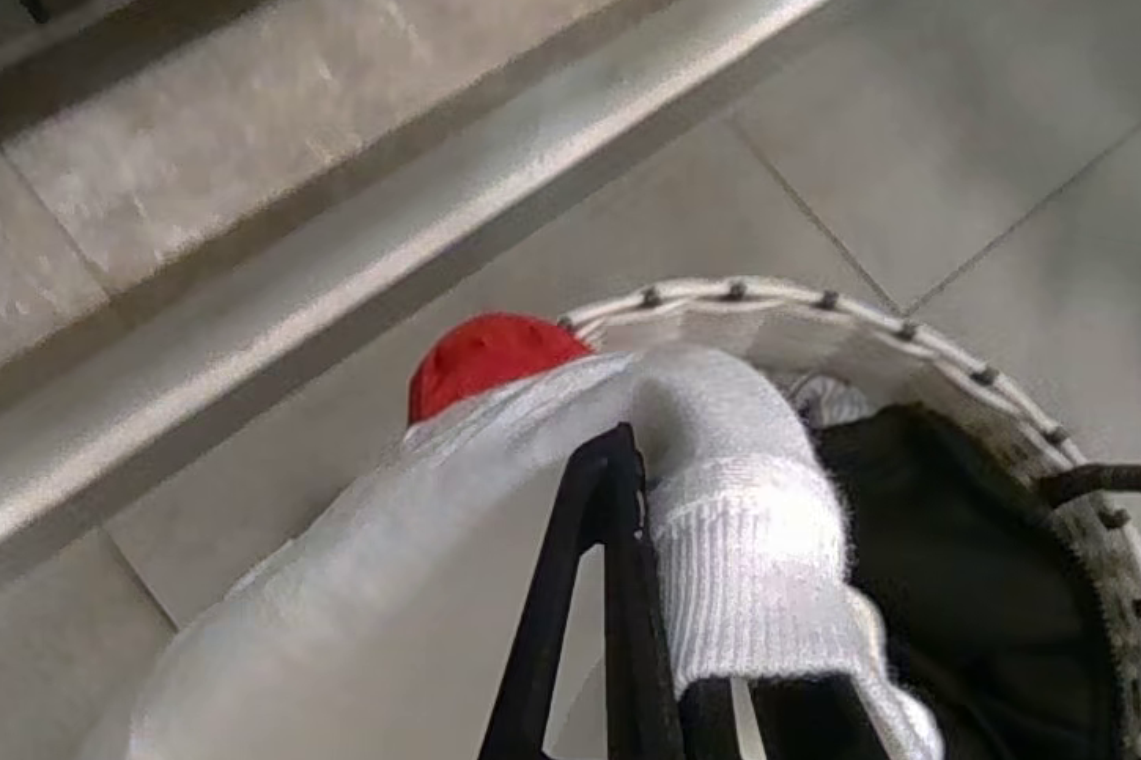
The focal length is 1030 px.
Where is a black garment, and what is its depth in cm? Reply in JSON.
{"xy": [967, 570], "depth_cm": 43.0}
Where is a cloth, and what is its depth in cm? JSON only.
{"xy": [504, 345], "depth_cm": 38.2}
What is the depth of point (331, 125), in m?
0.51
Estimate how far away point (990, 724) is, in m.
0.43
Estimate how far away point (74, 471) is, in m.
0.64
